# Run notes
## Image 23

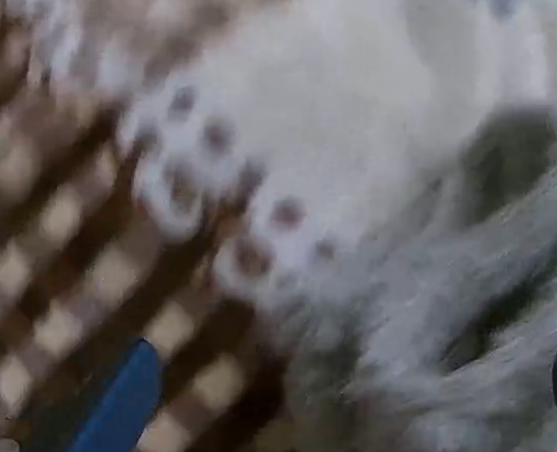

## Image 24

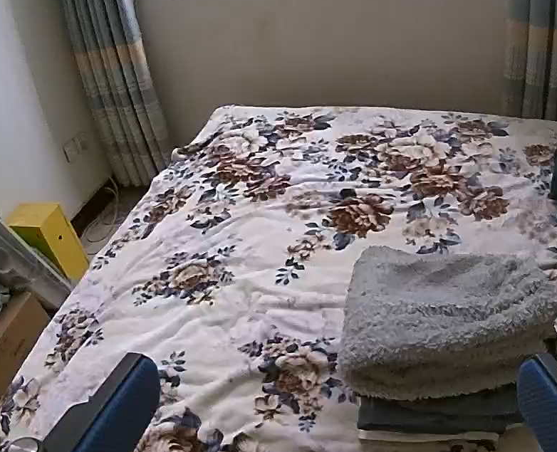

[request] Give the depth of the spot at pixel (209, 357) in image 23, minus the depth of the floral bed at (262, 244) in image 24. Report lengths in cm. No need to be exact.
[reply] -88cm
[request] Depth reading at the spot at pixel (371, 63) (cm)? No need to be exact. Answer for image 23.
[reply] 20cm
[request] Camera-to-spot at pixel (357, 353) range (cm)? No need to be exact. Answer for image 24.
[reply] 53cm
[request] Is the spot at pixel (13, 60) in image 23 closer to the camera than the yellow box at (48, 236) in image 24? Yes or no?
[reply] yes
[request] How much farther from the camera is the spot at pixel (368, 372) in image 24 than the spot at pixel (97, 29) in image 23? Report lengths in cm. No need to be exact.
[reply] 34cm
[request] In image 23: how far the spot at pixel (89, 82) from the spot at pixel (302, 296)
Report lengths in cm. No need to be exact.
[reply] 11cm
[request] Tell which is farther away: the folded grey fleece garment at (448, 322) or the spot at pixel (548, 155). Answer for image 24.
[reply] the spot at pixel (548, 155)
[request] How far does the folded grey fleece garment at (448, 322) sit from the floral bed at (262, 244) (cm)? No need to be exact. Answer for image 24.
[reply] 60cm
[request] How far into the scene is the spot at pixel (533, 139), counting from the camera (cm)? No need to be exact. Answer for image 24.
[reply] 122cm
